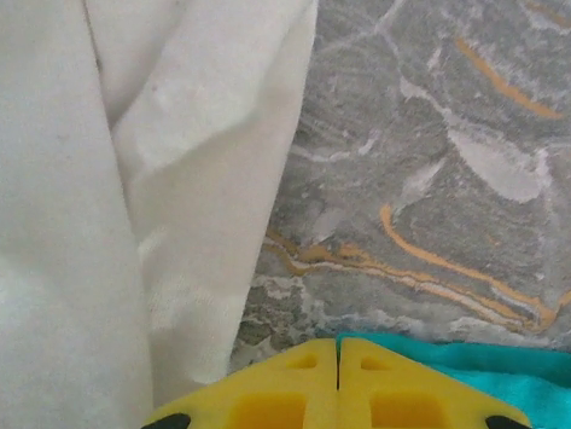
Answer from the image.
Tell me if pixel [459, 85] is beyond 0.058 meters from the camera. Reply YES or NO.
YES
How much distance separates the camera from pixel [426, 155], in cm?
about 10.3 centimeters
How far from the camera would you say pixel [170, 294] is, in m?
about 0.090 meters
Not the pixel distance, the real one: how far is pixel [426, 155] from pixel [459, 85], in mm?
about 18 millimeters
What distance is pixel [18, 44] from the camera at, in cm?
about 7.6 centimeters
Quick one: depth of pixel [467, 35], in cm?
about 10.1 centimeters
